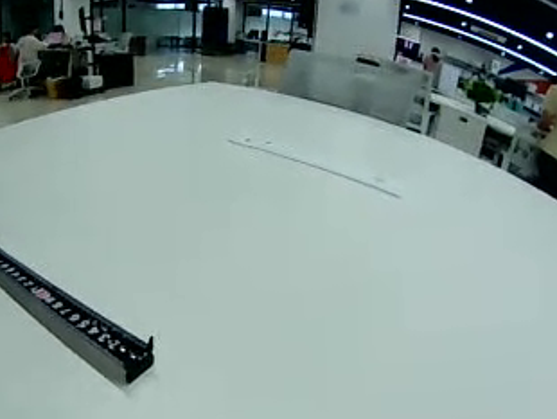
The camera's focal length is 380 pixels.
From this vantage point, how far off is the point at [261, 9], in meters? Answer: It's roughly 6.045 meters from the lens.
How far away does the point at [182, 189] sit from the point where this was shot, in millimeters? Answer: Estimated at 448 millimeters.
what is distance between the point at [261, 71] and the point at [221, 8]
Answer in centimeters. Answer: About 145.8 centimeters apart.
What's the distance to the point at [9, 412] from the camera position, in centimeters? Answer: Around 15.3 centimeters.
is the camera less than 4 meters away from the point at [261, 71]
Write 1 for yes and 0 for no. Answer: 0
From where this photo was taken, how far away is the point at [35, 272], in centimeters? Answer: The point at [35, 272] sits about 25.2 centimeters away.
